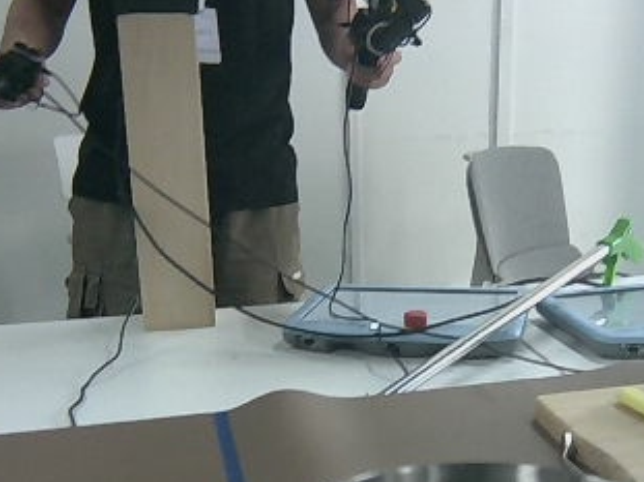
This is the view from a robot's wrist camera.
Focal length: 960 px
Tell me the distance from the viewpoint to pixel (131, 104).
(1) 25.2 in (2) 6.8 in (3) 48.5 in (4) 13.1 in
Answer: 3
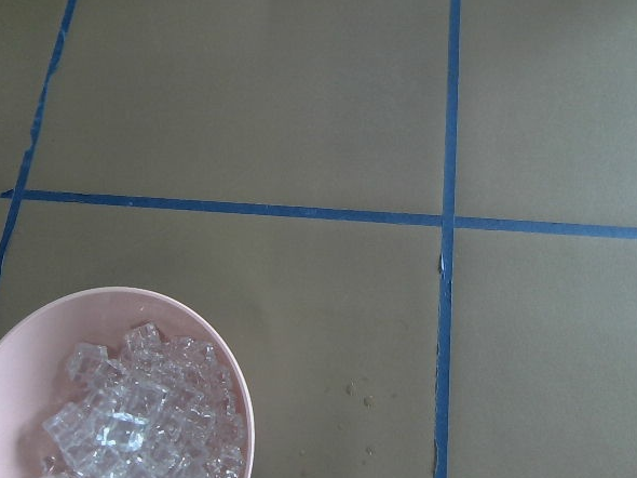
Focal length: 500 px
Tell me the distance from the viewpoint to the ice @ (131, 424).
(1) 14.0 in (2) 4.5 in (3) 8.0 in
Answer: 1
